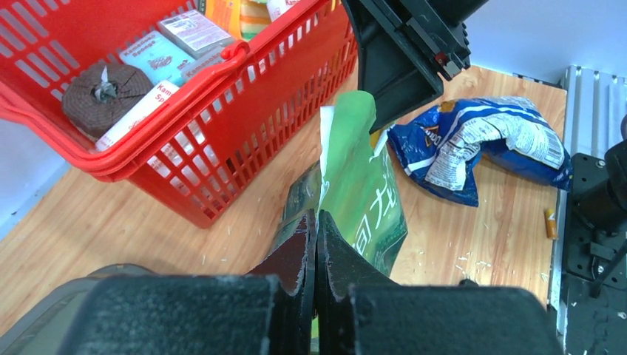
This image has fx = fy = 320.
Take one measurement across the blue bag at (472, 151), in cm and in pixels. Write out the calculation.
Physical size ≈ 21.5 cm
Edge pixels: (401, 164), (557, 136)
Size in the image = √((557 − 401)² + (164 − 136)²) = 158 px
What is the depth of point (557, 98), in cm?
55.8
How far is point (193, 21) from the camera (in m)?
0.495
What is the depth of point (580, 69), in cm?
59.2
